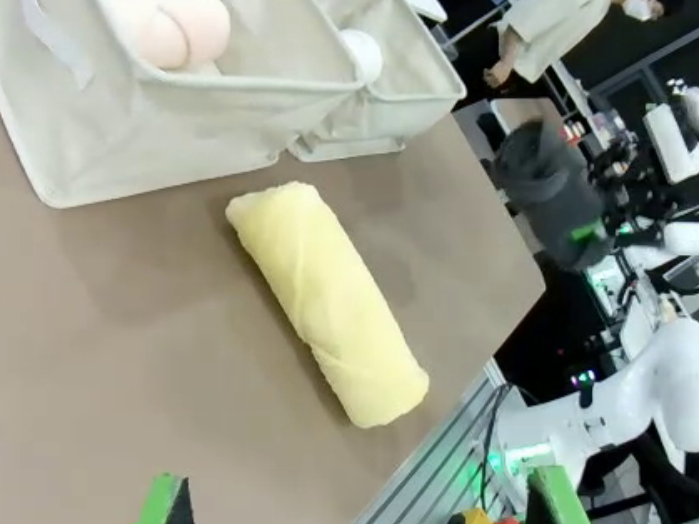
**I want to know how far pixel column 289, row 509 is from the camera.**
Maybe 42.0 centimeters.

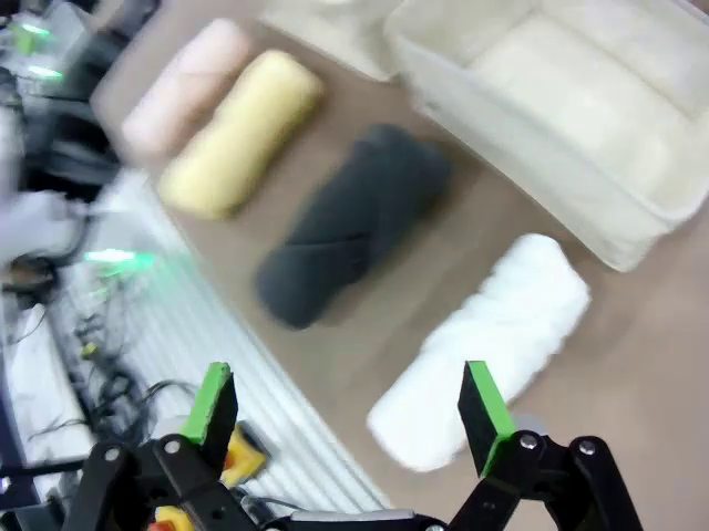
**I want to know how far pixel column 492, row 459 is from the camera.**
Maybe 10.1 centimeters.

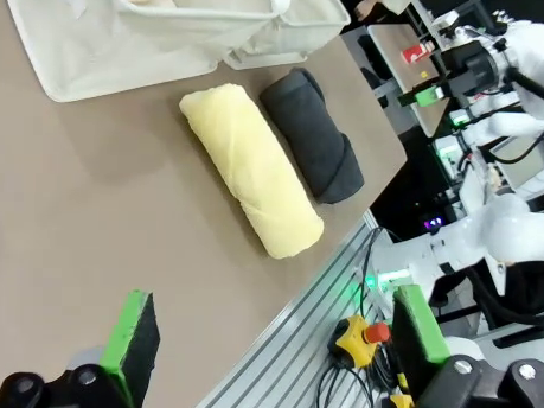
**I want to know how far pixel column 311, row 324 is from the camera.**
Maybe 78.4 centimeters.

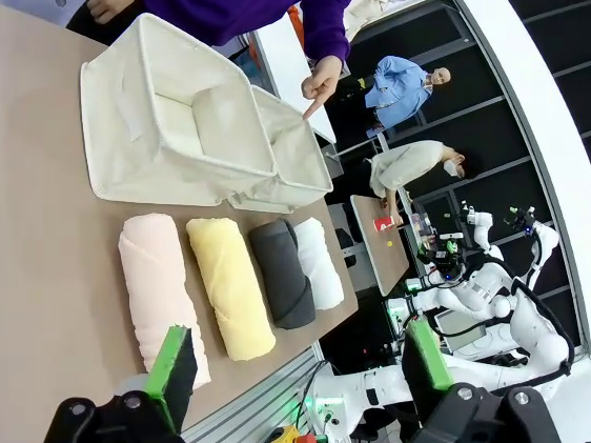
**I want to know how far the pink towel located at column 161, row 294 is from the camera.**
Maybe 41.2 centimeters.

